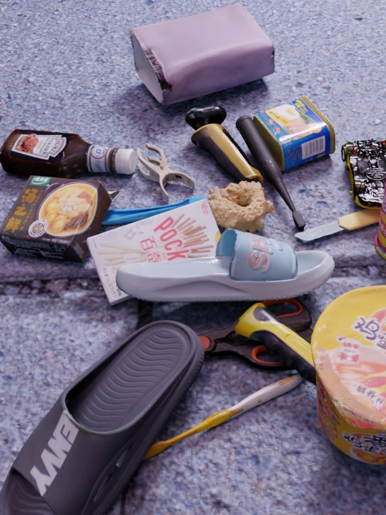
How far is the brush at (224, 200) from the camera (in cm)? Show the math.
Edge pixels: (107, 213), (263, 219)
True size across the view ≈ 20.7 cm
Size in the image = sqrt((263 - 107)^2 + (219 - 213)^2) = 156 px
Focal length ≈ 660 px
Distance = focal length * true size / size in the image = 660 * 20.7 / 156 = 87.6 cm
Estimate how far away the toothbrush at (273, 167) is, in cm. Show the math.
Edge pixels: (240, 116), (303, 229)
True size across the view ≈ 17.7 cm
Size in the image = sqrt((303 - 240)^2 + (229 - 116)^2) = 129 px
Distance = focal length * true size / size in the image = 660 * 17.7 / 129 = 90.6 cm
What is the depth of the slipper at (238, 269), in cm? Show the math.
Edge pixels: (117, 269), (334, 269)
True size across the view ≈ 24.5 cm
Size in the image = 334 - 117 = 217 px
Distance = focal length * true size / size in the image = 660 * 24.5 / 217 = 74.5 cm
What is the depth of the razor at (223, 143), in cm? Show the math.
Edge pixels: (198, 108), (239, 181)
True size across the view ≈ 12.0 cm
Size in the image = sqrt((239 - 198)^2 + (181 - 108)^2) = 84 px
Distance = focal length * true size / size in the image = 660 * 12.0 / 84 = 94.3 cm
